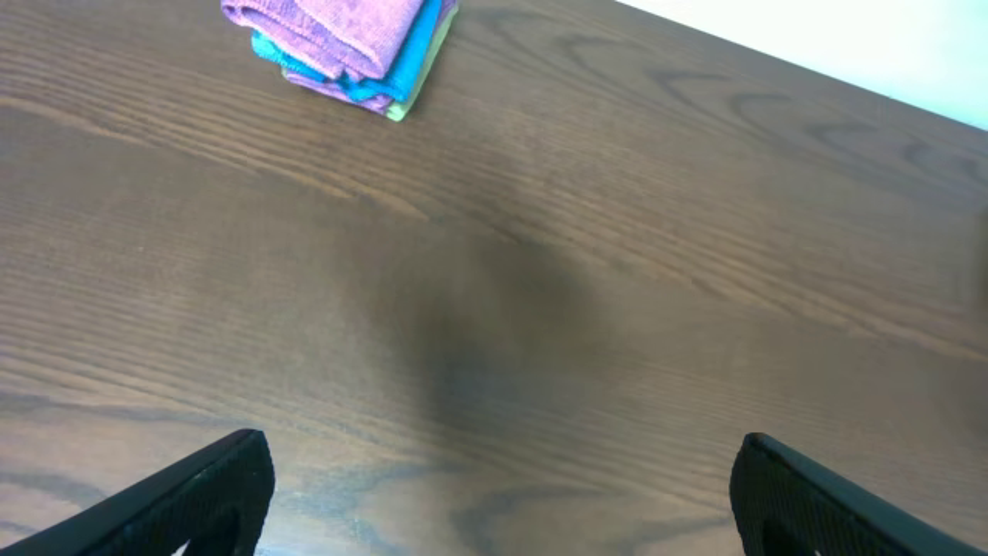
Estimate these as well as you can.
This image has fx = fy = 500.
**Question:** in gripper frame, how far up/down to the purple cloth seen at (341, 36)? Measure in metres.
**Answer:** up by 0.071

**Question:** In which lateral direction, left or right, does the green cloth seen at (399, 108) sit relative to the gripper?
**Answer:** left

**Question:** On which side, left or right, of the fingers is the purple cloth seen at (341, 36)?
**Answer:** left

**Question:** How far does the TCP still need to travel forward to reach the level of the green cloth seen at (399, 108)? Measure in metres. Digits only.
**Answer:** 0.385

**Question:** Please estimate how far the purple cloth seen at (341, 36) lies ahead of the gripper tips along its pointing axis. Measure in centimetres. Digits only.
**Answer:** 30.5

